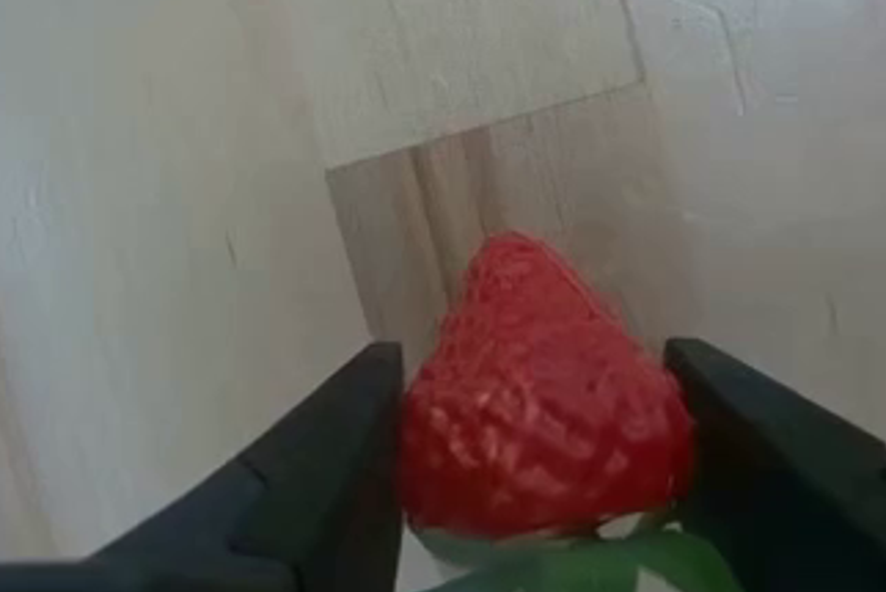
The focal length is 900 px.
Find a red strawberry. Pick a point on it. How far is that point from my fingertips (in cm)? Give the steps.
Where the fingertips would meet: pixel (536, 373), depth ≈ 10.9 cm
Red strawberry: pixel (546, 419), depth ≈ 8.5 cm
Ahead = object depth - fingertip depth = 8.5 - 10.9 = -2.4 cm
Right of the fingertips ≈ -0.1 cm
Down from the fingertips ≈ 0.0 cm
Distance = √(ahead² + right² + down²) = √((-2.4)² + (-0.1)² + 0.0²) = 2.4 cm
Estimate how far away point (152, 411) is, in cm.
12.8
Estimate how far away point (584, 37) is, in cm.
12.0
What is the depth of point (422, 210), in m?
0.12
